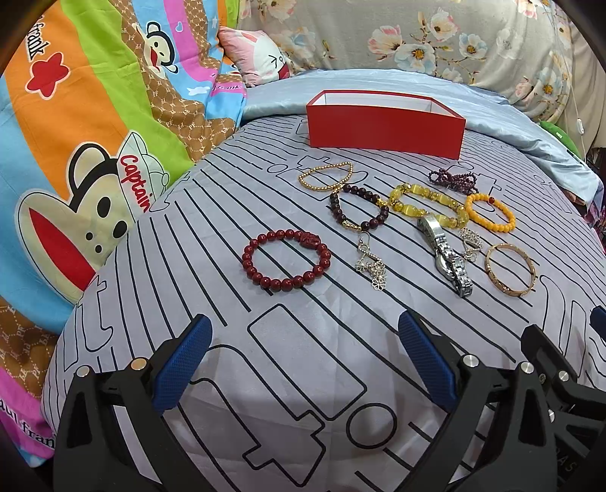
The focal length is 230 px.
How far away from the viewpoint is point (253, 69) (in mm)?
763

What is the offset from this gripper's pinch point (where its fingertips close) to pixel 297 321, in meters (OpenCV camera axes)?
(-0.003, 0.011, 0.006)

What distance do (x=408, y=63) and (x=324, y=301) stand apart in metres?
1.31

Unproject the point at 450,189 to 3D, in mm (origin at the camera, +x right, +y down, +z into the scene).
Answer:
(166, -63, 220)

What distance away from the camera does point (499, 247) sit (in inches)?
6.12

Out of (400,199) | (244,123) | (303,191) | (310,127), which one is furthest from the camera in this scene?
(244,123)

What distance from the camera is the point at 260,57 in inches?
29.54

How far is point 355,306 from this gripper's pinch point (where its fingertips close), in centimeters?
3.4

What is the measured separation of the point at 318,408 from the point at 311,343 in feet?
0.13

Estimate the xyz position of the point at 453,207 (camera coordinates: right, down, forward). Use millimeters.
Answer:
(149, -38, 195)

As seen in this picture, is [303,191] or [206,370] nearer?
[206,370]

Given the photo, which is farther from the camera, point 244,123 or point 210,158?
point 244,123

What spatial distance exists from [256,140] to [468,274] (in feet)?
1.20

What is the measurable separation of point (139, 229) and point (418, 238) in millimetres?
291

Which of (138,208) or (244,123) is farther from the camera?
(244,123)

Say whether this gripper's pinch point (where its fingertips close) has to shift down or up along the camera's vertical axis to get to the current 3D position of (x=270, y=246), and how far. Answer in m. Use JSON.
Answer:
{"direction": "up", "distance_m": 0.034}

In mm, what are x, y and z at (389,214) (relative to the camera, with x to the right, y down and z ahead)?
(79, -28, 200)

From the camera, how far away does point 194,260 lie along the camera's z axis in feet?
0.60

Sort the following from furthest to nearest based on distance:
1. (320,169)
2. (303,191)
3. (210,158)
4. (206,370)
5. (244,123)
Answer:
(244,123) > (210,158) > (320,169) > (303,191) > (206,370)

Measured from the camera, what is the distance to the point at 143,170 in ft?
0.81

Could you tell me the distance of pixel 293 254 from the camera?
0.582 feet

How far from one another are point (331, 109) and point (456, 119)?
0.18m

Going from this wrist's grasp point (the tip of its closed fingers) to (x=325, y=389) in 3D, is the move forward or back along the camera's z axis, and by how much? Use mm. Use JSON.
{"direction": "back", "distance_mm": 26}

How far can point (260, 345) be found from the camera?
0.13 metres

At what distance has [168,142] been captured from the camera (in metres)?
0.32

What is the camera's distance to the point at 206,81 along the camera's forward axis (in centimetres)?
48.4

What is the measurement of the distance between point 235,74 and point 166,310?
85.2 cm
